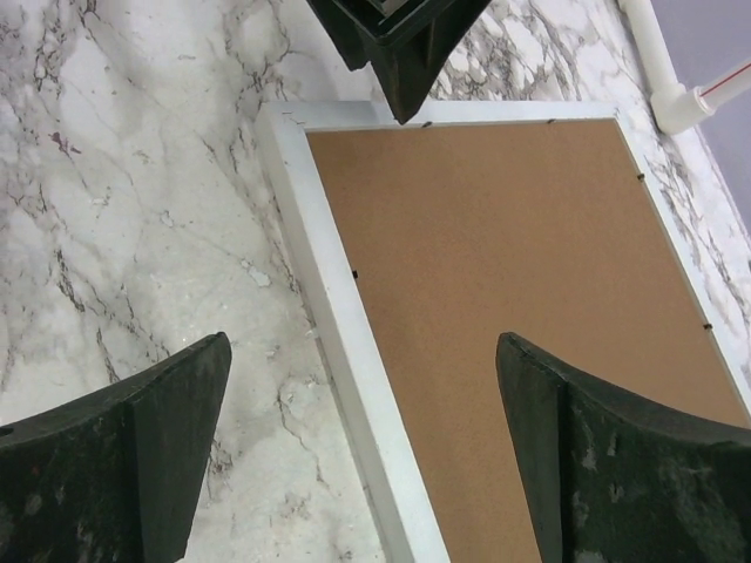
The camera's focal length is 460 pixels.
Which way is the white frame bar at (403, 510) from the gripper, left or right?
right
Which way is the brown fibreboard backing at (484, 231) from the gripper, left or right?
right
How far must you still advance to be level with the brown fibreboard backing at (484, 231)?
approximately 140 millimeters
